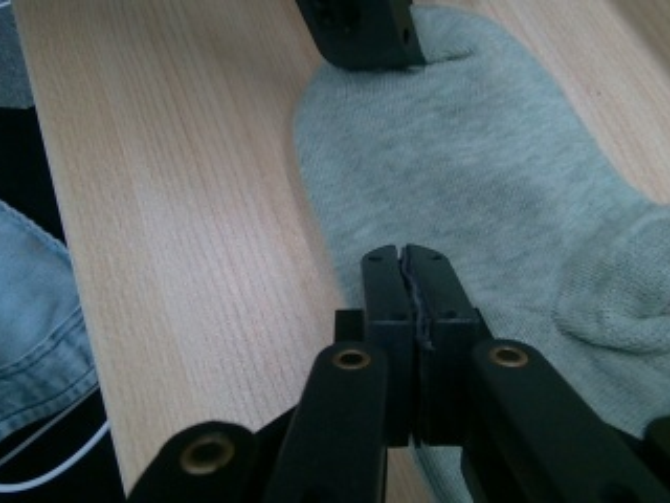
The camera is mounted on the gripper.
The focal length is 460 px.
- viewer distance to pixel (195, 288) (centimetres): 12.2
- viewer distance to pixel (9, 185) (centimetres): 23.0
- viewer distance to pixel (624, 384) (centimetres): 9.4
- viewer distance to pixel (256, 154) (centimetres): 13.1
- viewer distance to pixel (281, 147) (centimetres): 13.1
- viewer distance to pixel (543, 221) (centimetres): 11.0
